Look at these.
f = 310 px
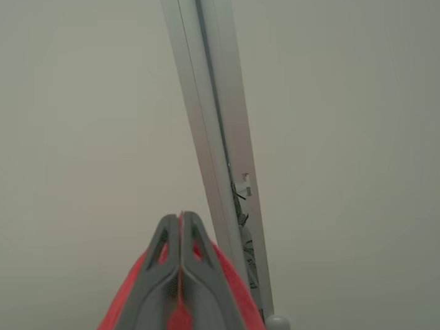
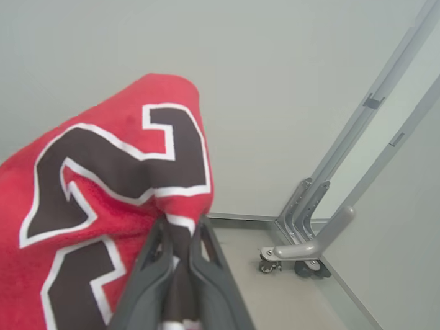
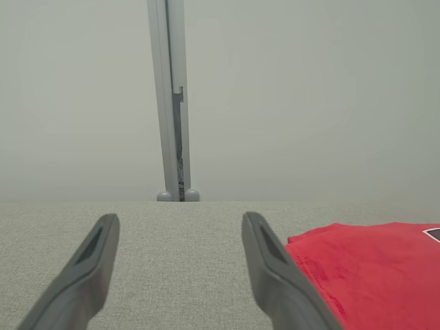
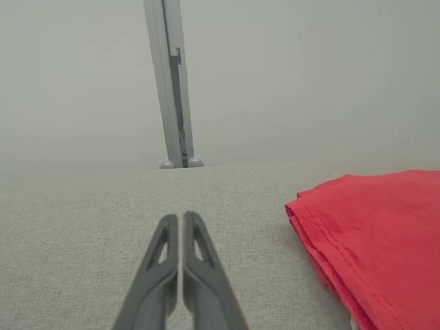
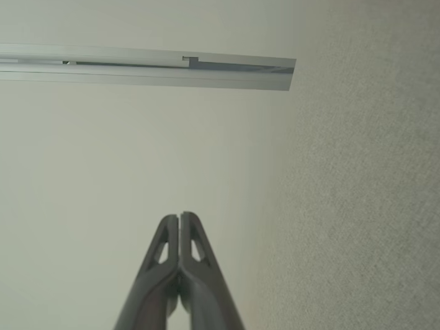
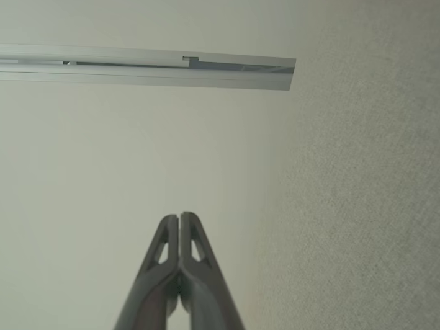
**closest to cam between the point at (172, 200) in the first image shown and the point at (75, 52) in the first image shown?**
point at (75, 52) in the first image shown

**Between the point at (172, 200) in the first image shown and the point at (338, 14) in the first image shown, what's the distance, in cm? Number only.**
24

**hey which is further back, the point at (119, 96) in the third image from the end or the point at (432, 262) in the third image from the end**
point at (119, 96) in the third image from the end

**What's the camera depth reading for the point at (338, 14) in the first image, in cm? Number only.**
30

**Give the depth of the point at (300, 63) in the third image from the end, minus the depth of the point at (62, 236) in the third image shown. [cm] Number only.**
32

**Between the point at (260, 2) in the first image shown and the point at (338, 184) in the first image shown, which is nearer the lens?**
point at (260, 2) in the first image shown

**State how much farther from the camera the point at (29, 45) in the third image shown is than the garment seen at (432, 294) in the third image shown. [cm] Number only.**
42

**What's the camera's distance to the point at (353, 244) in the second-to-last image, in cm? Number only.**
23

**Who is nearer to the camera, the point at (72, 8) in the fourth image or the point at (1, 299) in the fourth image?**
point at (1, 299) in the fourth image

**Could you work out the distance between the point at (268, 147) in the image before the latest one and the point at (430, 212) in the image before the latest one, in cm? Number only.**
63

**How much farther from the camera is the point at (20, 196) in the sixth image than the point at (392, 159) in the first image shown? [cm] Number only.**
41

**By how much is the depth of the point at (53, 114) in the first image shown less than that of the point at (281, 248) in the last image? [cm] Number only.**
6

